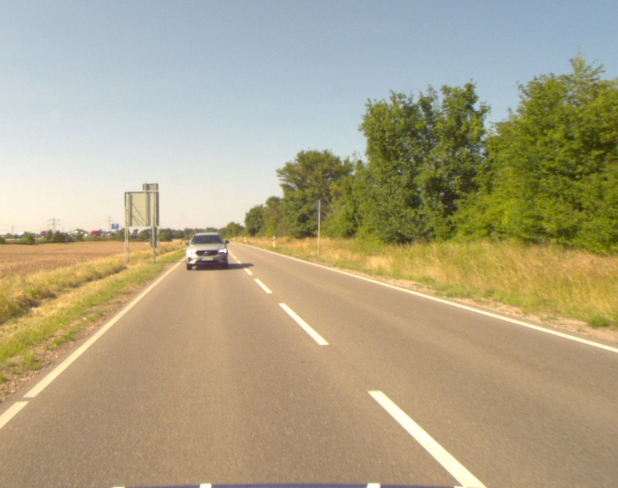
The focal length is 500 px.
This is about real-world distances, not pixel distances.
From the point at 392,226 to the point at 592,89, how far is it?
10.5 meters

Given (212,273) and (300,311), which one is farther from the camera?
(212,273)

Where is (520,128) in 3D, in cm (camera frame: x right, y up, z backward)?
(569, 328, -1557)

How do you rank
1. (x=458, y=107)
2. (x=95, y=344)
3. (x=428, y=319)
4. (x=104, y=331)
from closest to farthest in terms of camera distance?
(x=95, y=344) → (x=104, y=331) → (x=428, y=319) → (x=458, y=107)

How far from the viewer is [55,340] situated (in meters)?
7.69

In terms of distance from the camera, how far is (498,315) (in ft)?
34.4

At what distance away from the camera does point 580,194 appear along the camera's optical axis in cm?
1441

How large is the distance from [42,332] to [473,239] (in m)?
16.2

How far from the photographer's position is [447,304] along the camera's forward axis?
11.6 metres

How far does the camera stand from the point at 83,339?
303 inches

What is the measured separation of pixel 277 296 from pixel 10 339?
6.60 m

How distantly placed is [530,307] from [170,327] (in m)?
6.87

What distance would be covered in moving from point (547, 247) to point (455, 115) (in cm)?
907

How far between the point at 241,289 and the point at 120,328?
6.20 m

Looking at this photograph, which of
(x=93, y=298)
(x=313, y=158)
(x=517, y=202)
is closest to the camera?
(x=93, y=298)

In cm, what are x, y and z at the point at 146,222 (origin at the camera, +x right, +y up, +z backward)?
(-961, 122, -2753)

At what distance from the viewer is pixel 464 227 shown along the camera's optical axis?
20.6m

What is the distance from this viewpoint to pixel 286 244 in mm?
44301

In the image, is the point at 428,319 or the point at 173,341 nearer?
the point at 173,341

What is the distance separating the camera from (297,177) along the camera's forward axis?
45826mm

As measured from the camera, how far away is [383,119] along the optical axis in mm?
23311

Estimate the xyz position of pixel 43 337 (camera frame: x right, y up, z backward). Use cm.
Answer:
(-462, -162, -788)

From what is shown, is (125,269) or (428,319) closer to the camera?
(428,319)
